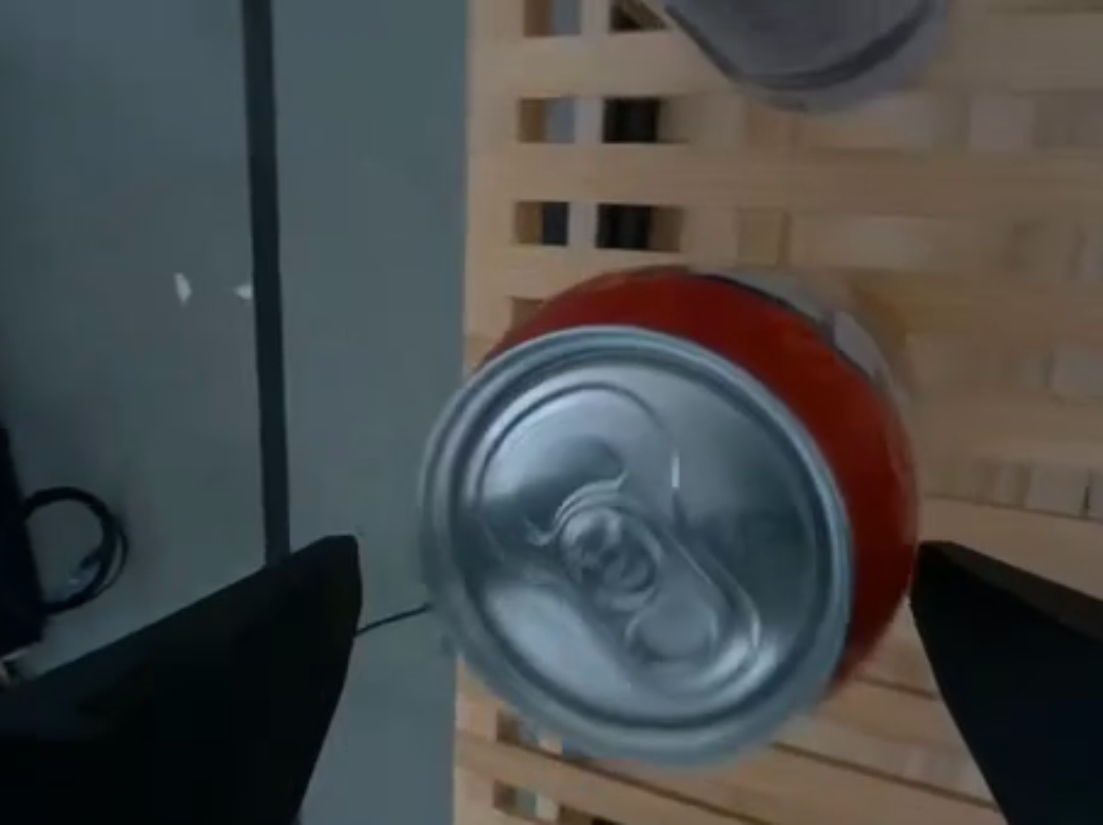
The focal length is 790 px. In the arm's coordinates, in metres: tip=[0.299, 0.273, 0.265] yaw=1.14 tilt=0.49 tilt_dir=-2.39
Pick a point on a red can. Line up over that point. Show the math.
Red can: pixel (653, 548)
Going straight down, the gripper lands at: (660, 583)
Offset right in the picture ≈ 0.006 m
Offset up in the picture ≈ 0.011 m
Picture right, in the arm's axes = (cos(yaw), sin(yaw)) = (cos(1.14), sin(1.14)) = (0.418, 0.909)
Picture up, in the arm's axes = (-sin(yaw), cos(yaw)) = (-0.909, 0.418)
Move = offset right × picture right + offset up × picture up = 0.006 × (0.418, 0.909) + 0.011 × (-0.909, 0.418) = (-0.007, 0.010) m
Target = tip + move = (0.299, 0.273) + (-0.007, 0.010) = (0.292, 0.283) m
Length of the move = √((-0.007)² + 0.010²) = 0.012 m
Lined up to begin with (within 0.02 m)? 0.012 < 0.02, so yes
